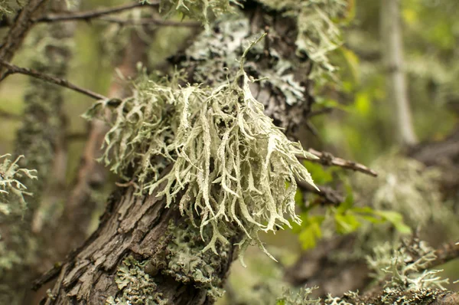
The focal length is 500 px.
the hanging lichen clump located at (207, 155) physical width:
8.0 centimeters
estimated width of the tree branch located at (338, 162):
0.3 centimeters
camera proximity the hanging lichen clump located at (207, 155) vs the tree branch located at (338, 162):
the hanging lichen clump
